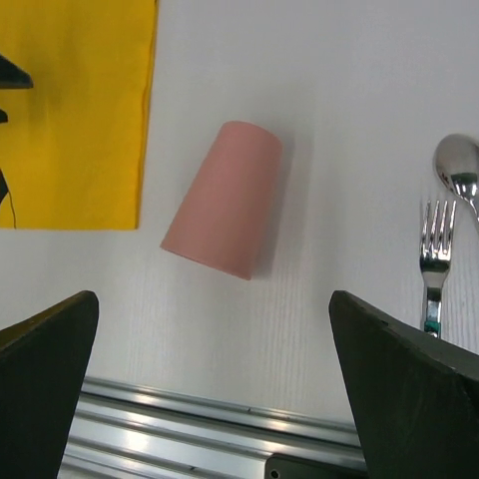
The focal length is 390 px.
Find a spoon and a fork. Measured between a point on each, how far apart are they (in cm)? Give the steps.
Spoon: pixel (467, 170), depth ≈ 31.8 cm
Fork: pixel (436, 239), depth ≈ 32.7 cm
Gap across the image ≈ 6.1 cm
Depth gap = 32.7 − 31.8 = 0.9 cm
Distance = √(gap across the image² + depth gap²) = √(6.1² + 0.9²) = 6.2 cm
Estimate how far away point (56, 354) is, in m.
0.111
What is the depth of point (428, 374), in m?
0.081
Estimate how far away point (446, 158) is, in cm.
32.6
